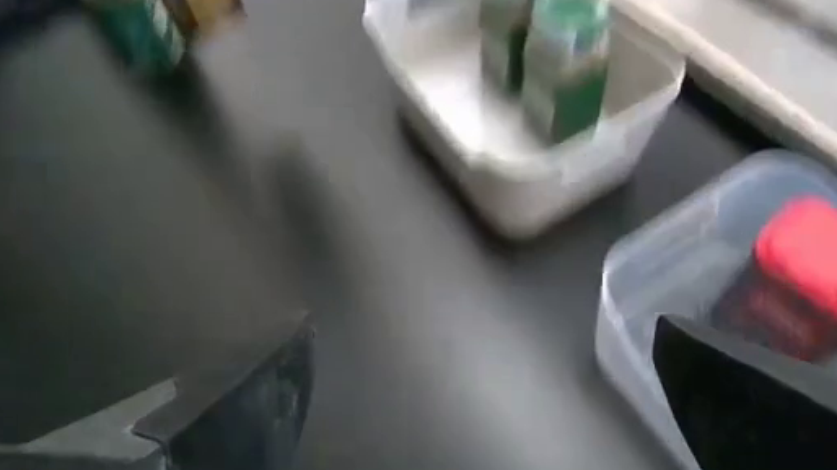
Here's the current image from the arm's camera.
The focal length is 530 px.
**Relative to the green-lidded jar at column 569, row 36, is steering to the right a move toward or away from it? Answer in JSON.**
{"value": "toward"}

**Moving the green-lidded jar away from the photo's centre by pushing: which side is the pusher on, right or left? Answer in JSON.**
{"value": "left"}

